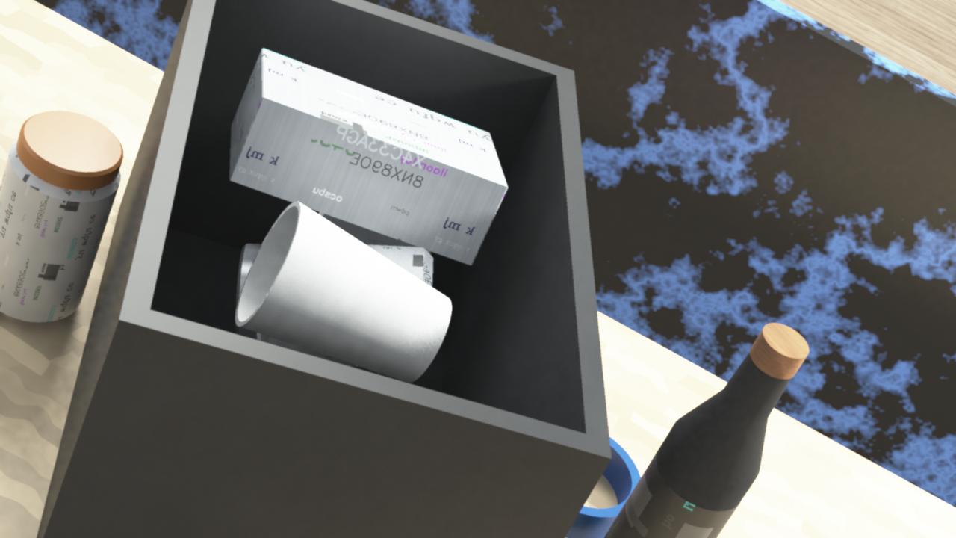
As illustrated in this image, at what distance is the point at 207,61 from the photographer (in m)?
1.213

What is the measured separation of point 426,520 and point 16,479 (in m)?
0.268

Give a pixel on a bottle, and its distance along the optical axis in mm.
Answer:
(713,448), 1084 mm

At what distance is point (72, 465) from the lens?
0.935 metres

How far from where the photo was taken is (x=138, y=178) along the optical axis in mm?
1129

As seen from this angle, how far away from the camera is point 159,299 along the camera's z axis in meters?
1.235

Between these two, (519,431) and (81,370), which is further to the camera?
(81,370)

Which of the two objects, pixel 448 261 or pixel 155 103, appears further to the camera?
pixel 448 261

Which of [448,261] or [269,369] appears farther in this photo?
[448,261]

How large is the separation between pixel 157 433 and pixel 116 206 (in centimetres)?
40.9

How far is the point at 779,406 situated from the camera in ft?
5.402

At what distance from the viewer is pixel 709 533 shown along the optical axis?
111.9 centimetres

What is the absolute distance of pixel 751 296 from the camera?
1.601m

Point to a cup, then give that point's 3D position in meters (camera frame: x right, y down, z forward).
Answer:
[340,298], at (-0.076, 0.016, 1.000)

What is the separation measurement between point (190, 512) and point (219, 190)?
371mm

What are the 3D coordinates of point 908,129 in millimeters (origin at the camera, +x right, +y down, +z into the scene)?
(351, -114, 1479)

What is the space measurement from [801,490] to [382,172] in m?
0.451

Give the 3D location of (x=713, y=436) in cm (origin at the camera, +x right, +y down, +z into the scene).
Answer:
(14.1, 10.0, 108.3)

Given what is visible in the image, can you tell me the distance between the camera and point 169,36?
167.1cm
